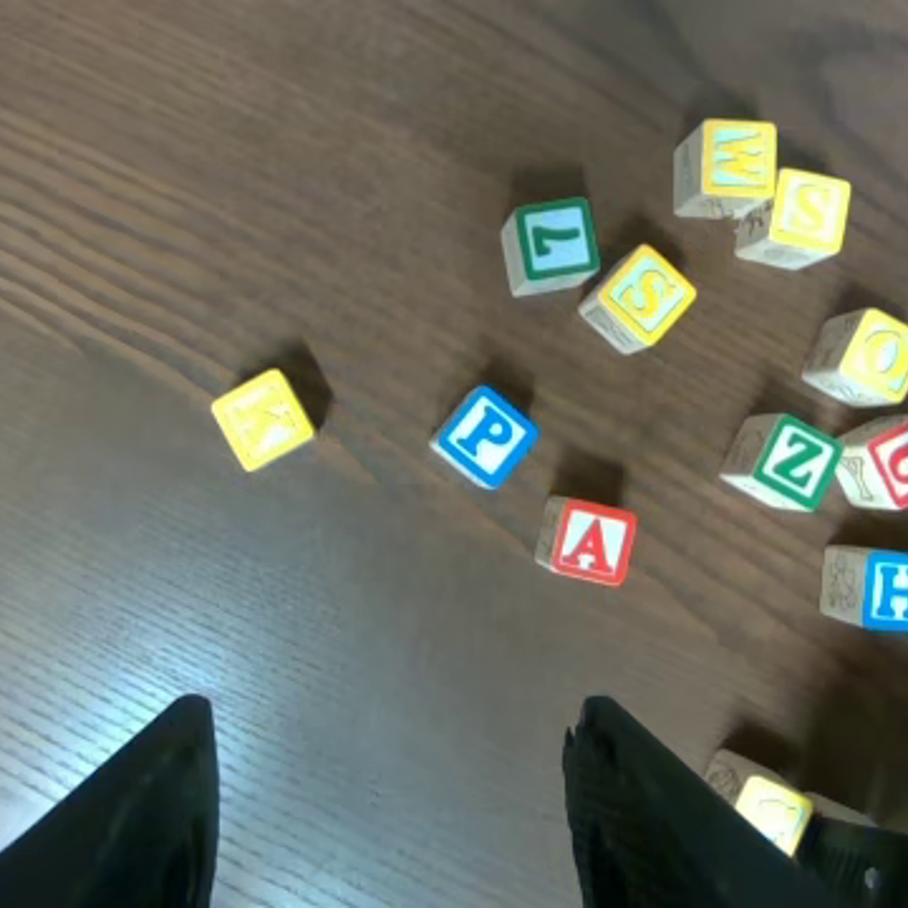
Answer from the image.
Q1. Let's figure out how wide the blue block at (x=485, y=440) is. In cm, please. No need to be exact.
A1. 3 cm or so.

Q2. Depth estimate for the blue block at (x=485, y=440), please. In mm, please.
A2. That's 319 mm.

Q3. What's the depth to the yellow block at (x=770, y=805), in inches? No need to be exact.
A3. The yellow block at (x=770, y=805) sits about 13 in away.

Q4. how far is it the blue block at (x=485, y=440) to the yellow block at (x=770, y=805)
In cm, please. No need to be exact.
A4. ~18 cm

